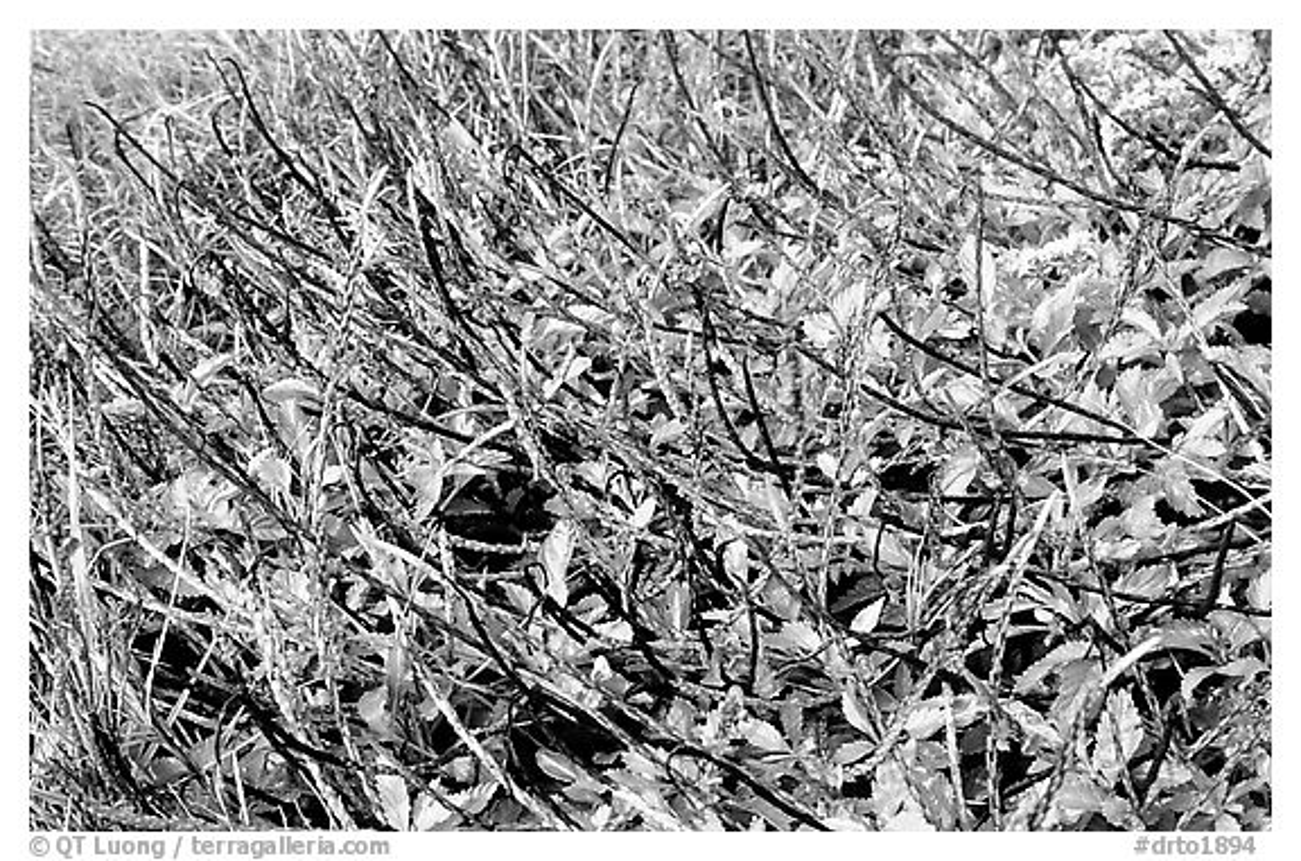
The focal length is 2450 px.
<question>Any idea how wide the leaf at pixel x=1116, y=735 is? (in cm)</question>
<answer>3</answer>
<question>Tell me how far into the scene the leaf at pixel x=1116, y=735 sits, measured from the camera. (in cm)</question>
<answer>156</answer>
